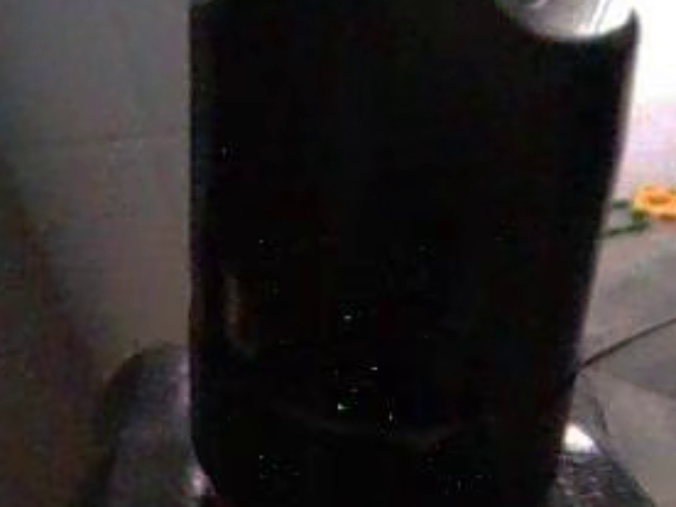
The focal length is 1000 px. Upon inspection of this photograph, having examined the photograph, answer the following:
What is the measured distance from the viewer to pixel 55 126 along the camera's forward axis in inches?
30.25

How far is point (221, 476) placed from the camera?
0.06 metres

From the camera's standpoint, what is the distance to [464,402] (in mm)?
57

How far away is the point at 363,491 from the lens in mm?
58

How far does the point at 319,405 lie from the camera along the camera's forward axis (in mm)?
57

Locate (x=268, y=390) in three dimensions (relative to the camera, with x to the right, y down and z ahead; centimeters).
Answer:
(-0.4, 0.8, 5.9)

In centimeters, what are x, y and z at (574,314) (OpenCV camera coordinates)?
(1.4, 0.4, 5.9)

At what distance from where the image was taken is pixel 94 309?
2.871 ft

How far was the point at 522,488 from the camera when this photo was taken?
6.2 centimetres

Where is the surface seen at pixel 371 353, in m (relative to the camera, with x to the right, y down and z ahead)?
(0.002, 0.006, 0.056)

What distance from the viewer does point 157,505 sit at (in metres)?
0.07

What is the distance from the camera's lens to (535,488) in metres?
0.06
